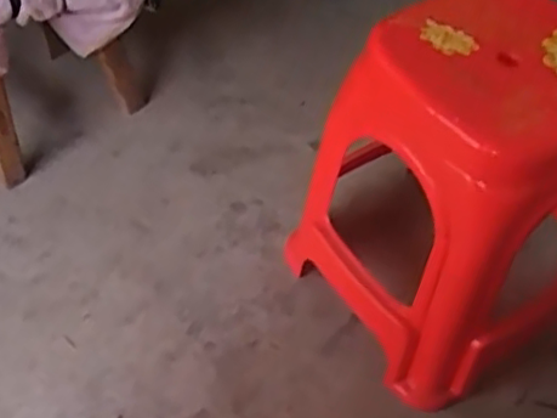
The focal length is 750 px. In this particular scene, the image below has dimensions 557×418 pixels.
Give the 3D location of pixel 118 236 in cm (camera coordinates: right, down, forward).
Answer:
(-28.0, 4.8, 132.8)

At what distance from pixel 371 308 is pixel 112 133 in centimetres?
64.0

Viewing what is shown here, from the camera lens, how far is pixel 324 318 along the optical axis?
1.195m

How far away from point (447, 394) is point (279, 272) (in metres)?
0.335

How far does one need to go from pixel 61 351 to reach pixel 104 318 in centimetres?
8.9

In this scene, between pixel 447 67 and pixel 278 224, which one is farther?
pixel 278 224

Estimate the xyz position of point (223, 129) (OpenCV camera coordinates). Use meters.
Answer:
(-0.114, -0.166, 1.583)

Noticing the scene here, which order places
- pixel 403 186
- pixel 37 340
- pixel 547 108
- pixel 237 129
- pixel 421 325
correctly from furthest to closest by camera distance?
pixel 237 129
pixel 403 186
pixel 37 340
pixel 421 325
pixel 547 108

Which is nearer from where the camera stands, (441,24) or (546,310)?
(441,24)

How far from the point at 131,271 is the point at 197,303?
0.435 feet

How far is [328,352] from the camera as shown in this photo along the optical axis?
1.163m

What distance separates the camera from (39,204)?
4.364 feet

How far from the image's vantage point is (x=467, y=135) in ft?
2.712

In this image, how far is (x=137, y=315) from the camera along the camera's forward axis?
1.185m

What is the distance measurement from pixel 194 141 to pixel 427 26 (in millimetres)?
729

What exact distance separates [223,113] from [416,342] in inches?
28.39

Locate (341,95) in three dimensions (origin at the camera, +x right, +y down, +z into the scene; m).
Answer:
(0.089, -0.160, 1.063)

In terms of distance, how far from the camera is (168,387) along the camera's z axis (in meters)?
1.101

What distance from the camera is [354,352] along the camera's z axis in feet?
3.780

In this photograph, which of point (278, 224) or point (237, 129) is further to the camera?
point (237, 129)

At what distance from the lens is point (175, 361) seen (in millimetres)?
1130

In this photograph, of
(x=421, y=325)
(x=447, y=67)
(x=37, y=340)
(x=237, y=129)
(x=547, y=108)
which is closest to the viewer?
(x=547, y=108)

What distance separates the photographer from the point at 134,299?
4.081ft
